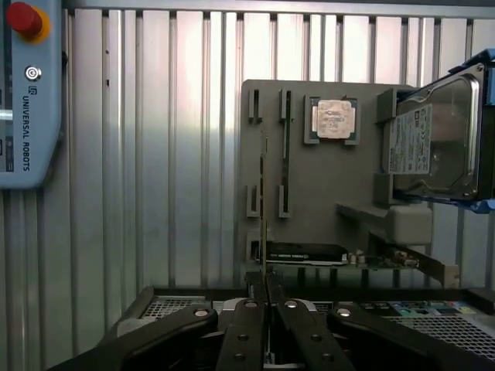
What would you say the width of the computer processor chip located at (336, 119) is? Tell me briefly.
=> It measures about 4.3 cm.
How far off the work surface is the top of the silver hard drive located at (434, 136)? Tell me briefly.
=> Its top is 14.9 cm up.
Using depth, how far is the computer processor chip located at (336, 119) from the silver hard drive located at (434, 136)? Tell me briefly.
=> The distance is about 11.0 cm.
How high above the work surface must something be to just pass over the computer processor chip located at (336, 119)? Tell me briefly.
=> It reaches 2.0 cm.
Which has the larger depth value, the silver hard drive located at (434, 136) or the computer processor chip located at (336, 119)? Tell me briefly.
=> The computer processor chip is further away.
